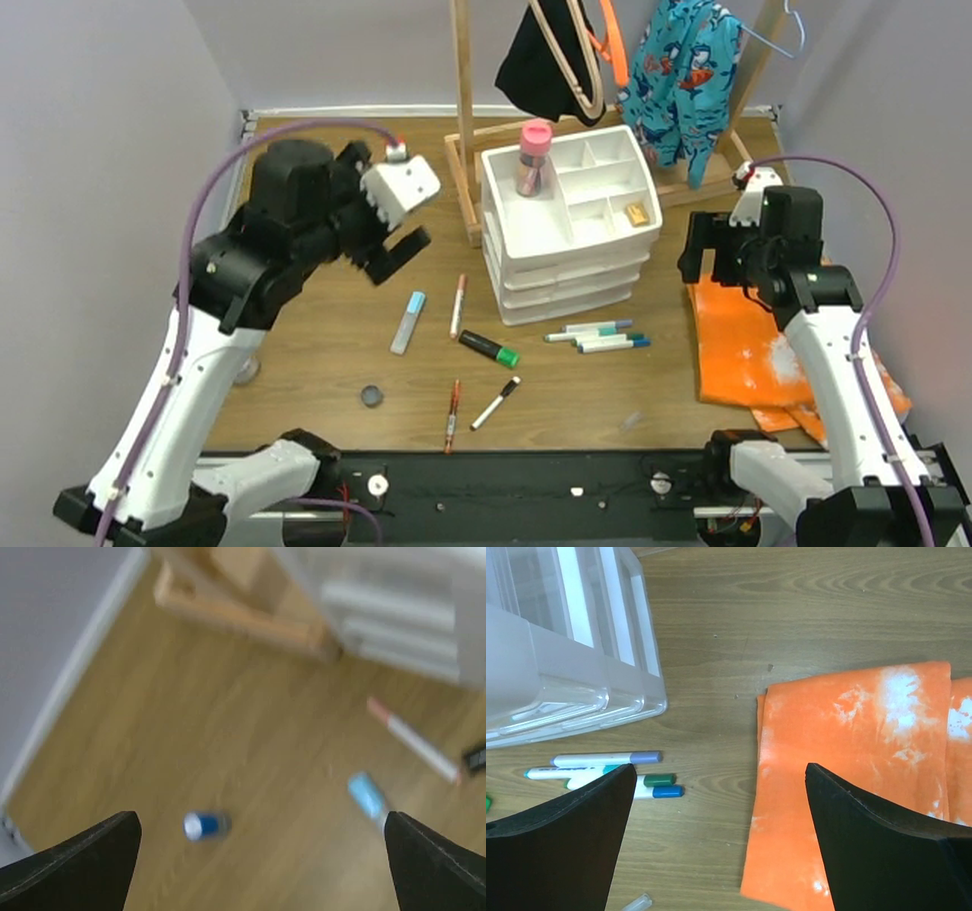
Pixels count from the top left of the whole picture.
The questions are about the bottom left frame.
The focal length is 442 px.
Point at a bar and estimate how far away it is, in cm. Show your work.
Position in the image: (368, 796)
Endpoints: (360, 808), (381, 792)
Span in pixels = √((381 − 360)² + (808 − 792)²) = 26 px
Real span ≈ 2.7 cm
Depth = focal length × real span ÷ span in pixels = 442 × 2.7 ÷ 26 = 45.9 cm
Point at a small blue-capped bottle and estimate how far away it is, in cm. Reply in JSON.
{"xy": [205, 824], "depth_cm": 48.4}
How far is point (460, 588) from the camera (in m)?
0.247
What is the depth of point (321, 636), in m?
0.450
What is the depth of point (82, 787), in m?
0.629
